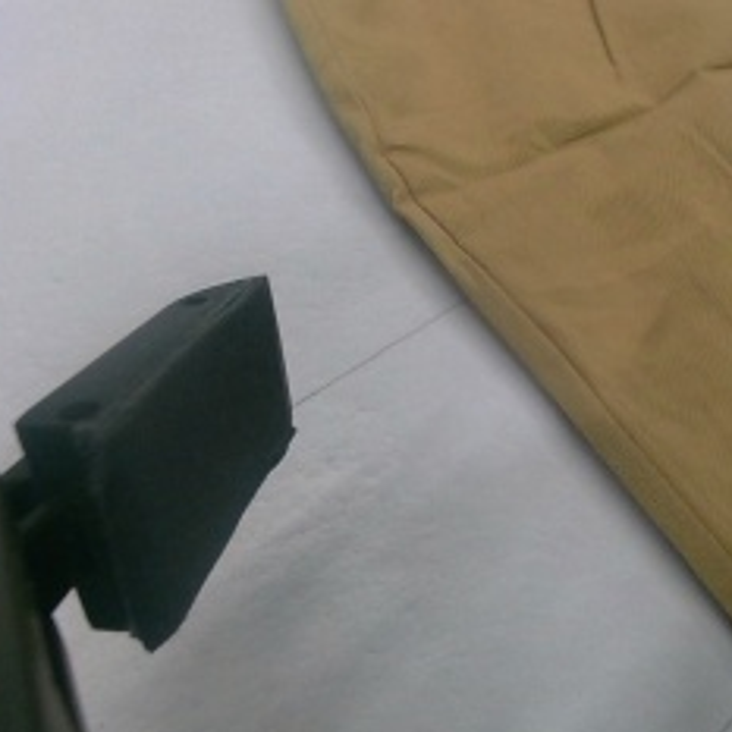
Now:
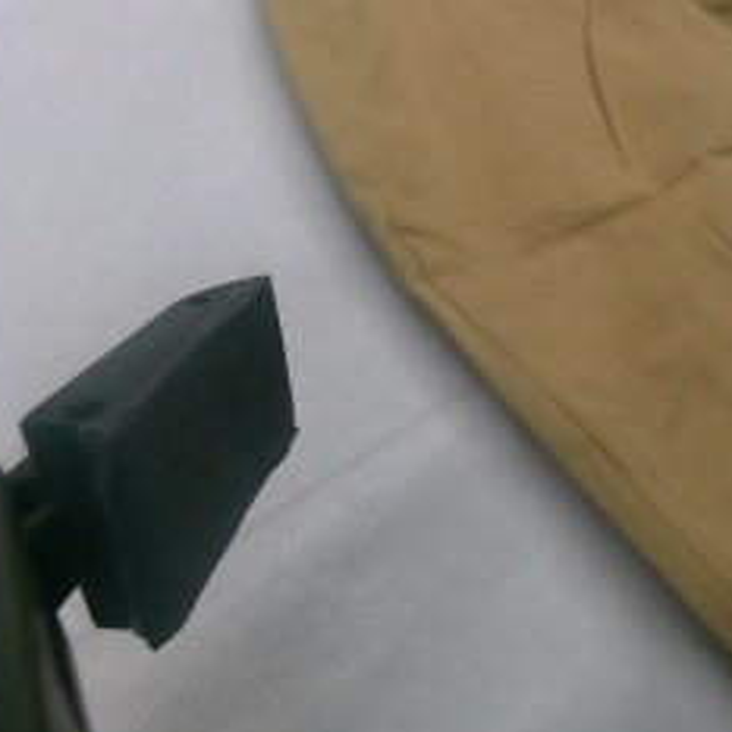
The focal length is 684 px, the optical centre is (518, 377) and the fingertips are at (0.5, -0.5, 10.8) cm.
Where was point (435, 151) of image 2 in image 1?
[424, 71]
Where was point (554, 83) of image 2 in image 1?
[551, 5]
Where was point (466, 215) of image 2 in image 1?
[457, 129]
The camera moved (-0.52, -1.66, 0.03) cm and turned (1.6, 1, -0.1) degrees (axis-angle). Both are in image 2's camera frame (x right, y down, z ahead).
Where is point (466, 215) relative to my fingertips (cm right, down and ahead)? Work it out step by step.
Match in image 1: (457, 129)
Lens distortion: small
Corrected for the turn = (457, 129) rotated by (-1.6, -1, 0.1) degrees = (446, 150)
Shift in y = 150 − 215 = -65 px
Pixels from centre = 150 − 377 = -227 px
Depth = (focal length × move down − pixels from centre × move ahead) / shift = (684 × (-1.66) − (-227) × 0.03) / (-65) = (-1135.44 − (-6.81)) / (-65) = -1128.63 / (-65) = 17.4 cm
Right of the camera = (x − centre x) × depth / focal length = (466 − 518) × 17.4 / 684 = -1.3 cm
Down from the camera = (y − centre y) × depth / focal length = (215 − 377) × 17.4 / 684 = -4.1 cm
From the fingertips = (right, down, depth) − fingertips = (-1.3, -4.1, 17.4) − (0.5, -0.5, 10.8) = (-1.8, -3.6, 6.6) cm
Would closing now pinch that exact spot? no
